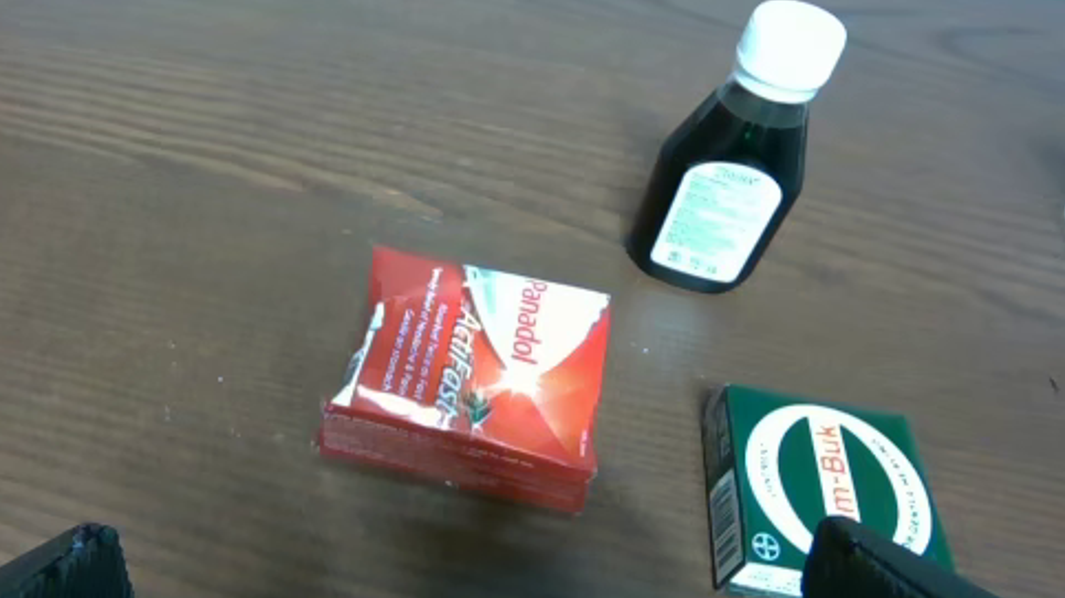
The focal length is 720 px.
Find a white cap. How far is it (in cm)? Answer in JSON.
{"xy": [792, 38], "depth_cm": 22.6}
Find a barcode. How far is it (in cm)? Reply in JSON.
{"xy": [724, 490], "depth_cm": 22.4}
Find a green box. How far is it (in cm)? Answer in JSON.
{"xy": [808, 460], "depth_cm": 22.1}
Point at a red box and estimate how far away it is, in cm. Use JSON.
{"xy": [466, 402], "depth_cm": 21.7}
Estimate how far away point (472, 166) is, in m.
0.34
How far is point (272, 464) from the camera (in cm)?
23.2
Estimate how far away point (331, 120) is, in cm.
35.1
